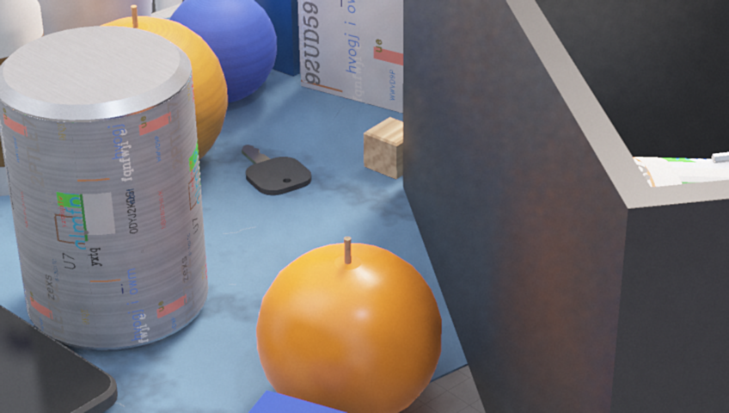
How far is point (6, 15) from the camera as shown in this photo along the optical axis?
2.276 feet

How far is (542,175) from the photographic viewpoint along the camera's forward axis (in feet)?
1.560

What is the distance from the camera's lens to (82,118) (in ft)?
1.872

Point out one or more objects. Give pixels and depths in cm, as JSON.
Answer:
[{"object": "key", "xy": [275, 173], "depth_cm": 74.1}, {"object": "ball", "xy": [234, 40], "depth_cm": 77.1}]

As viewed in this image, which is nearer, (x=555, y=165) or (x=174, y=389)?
(x=555, y=165)

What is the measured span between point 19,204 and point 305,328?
0.423ft

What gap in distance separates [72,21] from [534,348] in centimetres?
35.6

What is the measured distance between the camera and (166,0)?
64.86 inches

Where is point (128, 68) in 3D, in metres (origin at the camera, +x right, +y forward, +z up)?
(-0.088, 0.596, 0.052)

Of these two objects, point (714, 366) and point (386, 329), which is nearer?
point (714, 366)

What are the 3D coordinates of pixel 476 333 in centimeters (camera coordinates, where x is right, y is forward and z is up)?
(4.2, 59.7, -4.7)

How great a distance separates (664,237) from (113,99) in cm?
24.5

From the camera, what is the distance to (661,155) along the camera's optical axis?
0.739m

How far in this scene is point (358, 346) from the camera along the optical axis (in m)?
0.551

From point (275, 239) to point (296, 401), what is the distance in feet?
0.557

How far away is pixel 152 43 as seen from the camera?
614mm

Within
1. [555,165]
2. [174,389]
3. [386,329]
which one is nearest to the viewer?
[555,165]

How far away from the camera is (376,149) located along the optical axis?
0.738 meters
